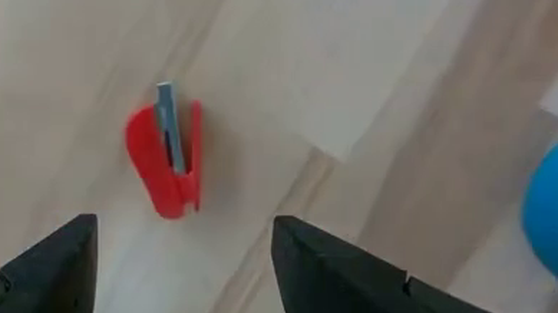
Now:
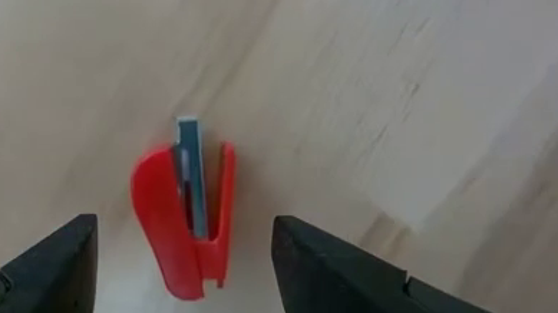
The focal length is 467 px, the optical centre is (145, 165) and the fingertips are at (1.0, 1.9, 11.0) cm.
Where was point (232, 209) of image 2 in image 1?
[201, 149]
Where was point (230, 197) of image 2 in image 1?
[199, 141]
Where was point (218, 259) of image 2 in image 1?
[193, 187]
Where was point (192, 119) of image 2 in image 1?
[167, 84]
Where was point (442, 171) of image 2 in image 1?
[357, 114]
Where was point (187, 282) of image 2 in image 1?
[171, 205]
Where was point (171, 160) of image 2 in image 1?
[153, 116]
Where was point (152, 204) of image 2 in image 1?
[141, 150]
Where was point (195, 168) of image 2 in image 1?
[172, 120]
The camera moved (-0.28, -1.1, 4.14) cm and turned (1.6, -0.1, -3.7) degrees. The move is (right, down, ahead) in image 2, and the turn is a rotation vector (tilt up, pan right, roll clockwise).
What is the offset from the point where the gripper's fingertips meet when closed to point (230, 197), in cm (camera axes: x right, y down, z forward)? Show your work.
In image 1: (199, 141)
Lens distortion: small
Without the rotation = (199, 141) rotated by (-1.6, 0.1, 3.7) degrees = (201, 158)
Shift in y = 158 − 197 = -39 px
Pixels from centre = 158 − 165 = -7 px
Depth = (focal length × move down − pixels from centre × move ahead) ÷ shift = (467 × (-1.1) − (-7) × 4.14) ÷ (-39) = (-513.7 − (-28.98)) ÷ (-39) = -484.72 ÷ (-39) = 12.4 cm
Right of the camera = (x − centre x) × depth ÷ focal length = (230 − 145) × 12.4 ÷ 467 = 2.3 cm
Down from the camera = (y − centre y) × depth ÷ focal length = (197 − 165) × 12.4 ÷ 467 = 0.8 cm
From the fingertips = (right, down, depth) − fingertips = (2.3, 0.8, 12.4) − (1.0, 1.9, 11.0) = (1.3, -1.1, 1.4) cm
Between the fingers? no
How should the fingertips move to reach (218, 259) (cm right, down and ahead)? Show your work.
In image 1: (193, 187)
Lens distortion: small
Without the rotation = (193, 187) rotated by (-1.6, 0.1, 3.7) degrees = (192, 203)
Shift in y = 203 − 259 = -56 px
Pixels from centre = 203 − 165 = 38 px
Depth = (focal length × move down − pixels from centre × move ahead) ÷ shift = (467 × (-1.1) − 38 × 4.14) ÷ (-56) = (-513.7 − 157.32) ÷ (-56) = -671.02 ÷ (-56) = 12.0 cm
Right of the camera = (x − centre x) × depth ÷ focal length = (218 − 145) × 12.0 ÷ 467 = 1.9 cm
Down from the camera = (y − centre y) × depth ÷ focal length = (259 − 165) × 12.0 ÷ 467 = 2.4 cm
From the fingertips = (right, down, depth) − fingertips = (1.9, 2.4, 12.0) − (1.0, 1.9, 11.0) = (0.9, 0.5, 1.0) cm
Between the fingers? maybe
